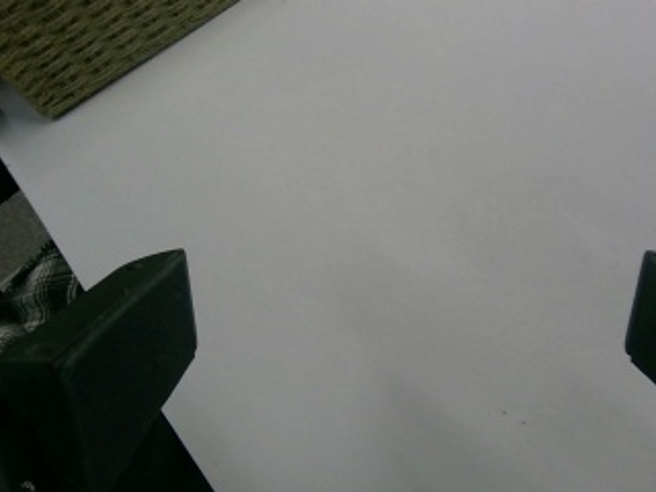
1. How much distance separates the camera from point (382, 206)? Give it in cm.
roughly 24.9 cm
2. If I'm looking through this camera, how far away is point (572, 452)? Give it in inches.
roughly 6.3 in
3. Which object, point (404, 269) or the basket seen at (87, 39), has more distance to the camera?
the basket seen at (87, 39)
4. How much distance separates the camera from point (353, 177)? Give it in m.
roughly 0.266 m
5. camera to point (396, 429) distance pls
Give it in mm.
roughly 184 mm
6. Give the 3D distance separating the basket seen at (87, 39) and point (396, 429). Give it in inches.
roughly 14.9 in
